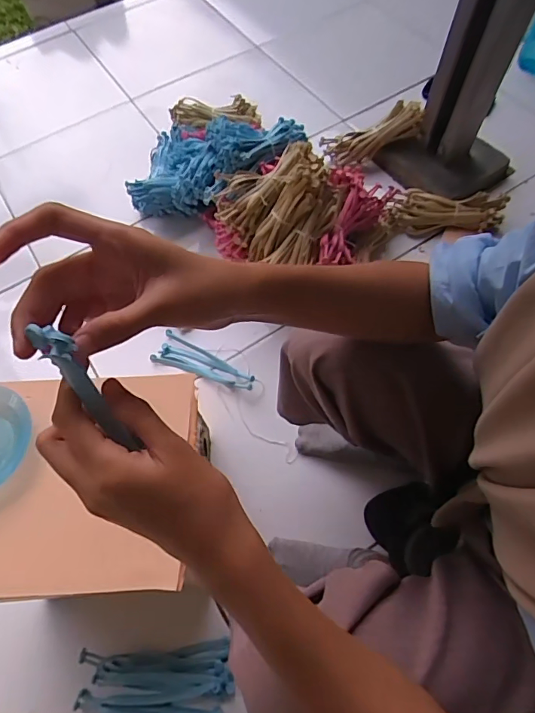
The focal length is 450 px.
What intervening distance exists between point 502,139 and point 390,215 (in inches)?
15.01

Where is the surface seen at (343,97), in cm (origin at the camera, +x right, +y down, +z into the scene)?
(23.3, -79.5, 136.7)

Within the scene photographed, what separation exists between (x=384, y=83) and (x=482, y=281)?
50.69 inches

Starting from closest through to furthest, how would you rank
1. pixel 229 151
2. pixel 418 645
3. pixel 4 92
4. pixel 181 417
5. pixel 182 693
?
pixel 418 645, pixel 181 417, pixel 182 693, pixel 229 151, pixel 4 92

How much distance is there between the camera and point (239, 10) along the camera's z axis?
4.848ft

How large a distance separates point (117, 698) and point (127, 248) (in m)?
0.65

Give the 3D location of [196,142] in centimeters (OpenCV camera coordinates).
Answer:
(-14.1, -42.6, 88.4)

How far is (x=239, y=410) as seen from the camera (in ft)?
2.54

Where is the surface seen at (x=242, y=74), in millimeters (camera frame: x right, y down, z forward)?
(-69, -773, 1222)

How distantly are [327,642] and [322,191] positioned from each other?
673 millimetres

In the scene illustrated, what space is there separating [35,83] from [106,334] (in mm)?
1424

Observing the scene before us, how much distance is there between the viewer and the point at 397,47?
1.25m

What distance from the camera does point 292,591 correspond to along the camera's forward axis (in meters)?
0.25

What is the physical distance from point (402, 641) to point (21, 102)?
5.227ft

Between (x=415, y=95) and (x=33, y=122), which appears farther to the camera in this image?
(x=33, y=122)

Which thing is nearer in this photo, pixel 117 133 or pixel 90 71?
pixel 117 133

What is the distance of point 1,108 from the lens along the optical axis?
130.1 cm

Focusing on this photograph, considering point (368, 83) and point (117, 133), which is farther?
point (368, 83)

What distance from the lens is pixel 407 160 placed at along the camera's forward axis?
93.1 centimetres

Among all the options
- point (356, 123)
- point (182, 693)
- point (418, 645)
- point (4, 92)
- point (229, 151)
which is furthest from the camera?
point (4, 92)

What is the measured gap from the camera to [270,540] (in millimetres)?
690

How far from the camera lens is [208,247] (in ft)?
3.25

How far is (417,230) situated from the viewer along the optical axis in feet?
2.91
